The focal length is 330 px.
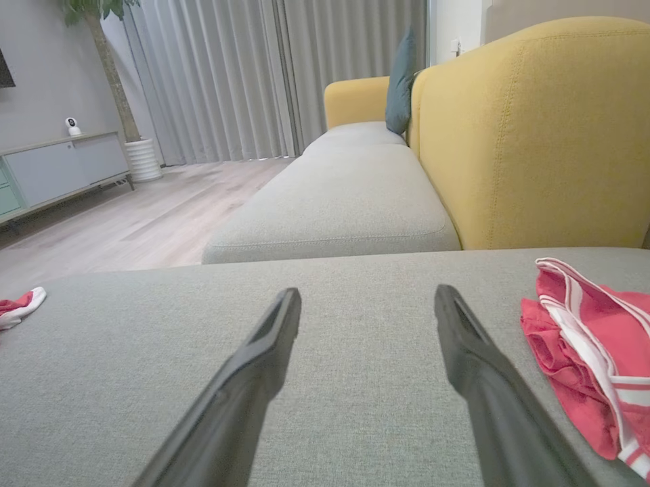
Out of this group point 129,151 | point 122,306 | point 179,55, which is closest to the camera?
point 122,306

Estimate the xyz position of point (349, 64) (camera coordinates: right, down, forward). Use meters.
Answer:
(0.260, -1.819, 3.519)

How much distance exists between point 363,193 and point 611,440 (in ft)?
2.320

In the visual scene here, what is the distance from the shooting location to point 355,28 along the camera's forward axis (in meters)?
3.390

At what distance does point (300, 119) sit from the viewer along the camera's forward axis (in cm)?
378.4

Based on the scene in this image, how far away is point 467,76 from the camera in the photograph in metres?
0.691

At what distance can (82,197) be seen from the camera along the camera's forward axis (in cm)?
308.1

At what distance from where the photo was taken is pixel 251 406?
0.234 ft

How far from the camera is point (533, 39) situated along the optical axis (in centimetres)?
48.3

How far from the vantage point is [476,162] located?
59.3cm

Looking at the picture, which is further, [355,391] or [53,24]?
[53,24]

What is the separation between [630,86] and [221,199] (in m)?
2.339

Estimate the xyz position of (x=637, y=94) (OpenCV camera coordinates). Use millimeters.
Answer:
(461, -225, 447)

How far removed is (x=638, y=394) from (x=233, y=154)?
4202 mm

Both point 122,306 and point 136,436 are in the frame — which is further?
point 122,306

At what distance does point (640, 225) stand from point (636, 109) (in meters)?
0.202

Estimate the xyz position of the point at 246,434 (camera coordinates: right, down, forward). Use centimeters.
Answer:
(-1.6, 3.9, 6.7)

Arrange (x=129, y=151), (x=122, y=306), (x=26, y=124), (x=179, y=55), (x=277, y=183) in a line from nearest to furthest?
1. (x=122, y=306)
2. (x=277, y=183)
3. (x=26, y=124)
4. (x=129, y=151)
5. (x=179, y=55)

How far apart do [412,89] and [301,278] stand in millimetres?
1613

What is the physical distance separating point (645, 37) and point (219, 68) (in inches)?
154.08

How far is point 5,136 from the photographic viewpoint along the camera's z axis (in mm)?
2456

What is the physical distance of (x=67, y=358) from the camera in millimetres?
362
